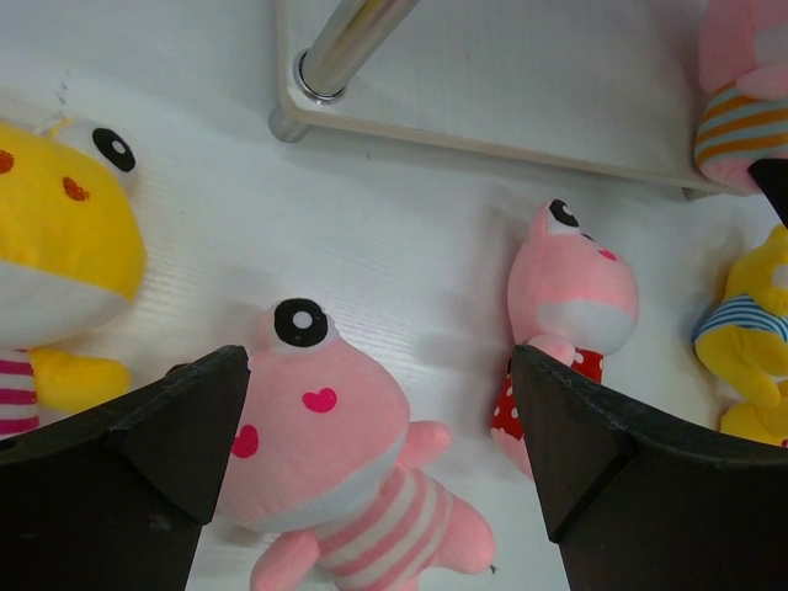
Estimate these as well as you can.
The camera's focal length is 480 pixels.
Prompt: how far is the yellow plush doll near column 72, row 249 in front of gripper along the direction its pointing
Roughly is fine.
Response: approximately 0.06 m

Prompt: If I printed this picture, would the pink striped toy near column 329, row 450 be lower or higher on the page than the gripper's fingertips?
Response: lower

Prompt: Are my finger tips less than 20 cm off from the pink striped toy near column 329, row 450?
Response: yes

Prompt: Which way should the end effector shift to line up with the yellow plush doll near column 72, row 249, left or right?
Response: left

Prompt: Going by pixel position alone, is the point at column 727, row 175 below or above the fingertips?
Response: above

